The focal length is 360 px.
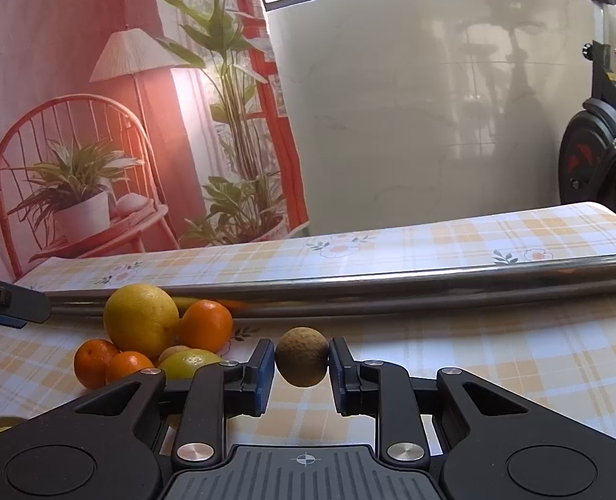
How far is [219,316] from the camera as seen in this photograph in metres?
0.23

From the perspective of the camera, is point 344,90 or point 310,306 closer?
point 310,306

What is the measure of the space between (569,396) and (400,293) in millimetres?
124

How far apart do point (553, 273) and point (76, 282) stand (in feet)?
1.72

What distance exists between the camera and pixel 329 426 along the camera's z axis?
0.537 ft

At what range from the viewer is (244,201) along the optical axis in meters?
1.03

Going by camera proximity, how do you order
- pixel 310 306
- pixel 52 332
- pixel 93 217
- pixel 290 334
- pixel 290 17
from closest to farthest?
pixel 290 334 < pixel 310 306 < pixel 52 332 < pixel 93 217 < pixel 290 17

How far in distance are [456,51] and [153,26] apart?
3.163 ft

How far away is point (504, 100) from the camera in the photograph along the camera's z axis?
106.1 cm

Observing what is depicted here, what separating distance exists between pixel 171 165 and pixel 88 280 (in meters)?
0.51

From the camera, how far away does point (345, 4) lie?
3.366 feet

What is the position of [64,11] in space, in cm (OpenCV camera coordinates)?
(-55.0, -55.6, 53.3)

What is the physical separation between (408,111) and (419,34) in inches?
11.39

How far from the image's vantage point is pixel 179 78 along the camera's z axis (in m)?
0.81

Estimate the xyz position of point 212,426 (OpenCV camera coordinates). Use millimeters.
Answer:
(-19, 36, 65)

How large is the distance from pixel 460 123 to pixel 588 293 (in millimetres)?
1125

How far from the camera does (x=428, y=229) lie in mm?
353

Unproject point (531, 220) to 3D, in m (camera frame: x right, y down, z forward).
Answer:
(0.236, -0.033, 0.324)

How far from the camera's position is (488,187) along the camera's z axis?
3.972 ft

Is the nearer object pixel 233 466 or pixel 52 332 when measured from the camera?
pixel 233 466

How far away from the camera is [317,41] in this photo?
1.10m

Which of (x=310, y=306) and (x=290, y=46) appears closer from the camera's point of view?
(x=310, y=306)

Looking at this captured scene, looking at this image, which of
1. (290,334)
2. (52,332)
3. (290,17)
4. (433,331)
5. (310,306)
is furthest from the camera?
(290,17)
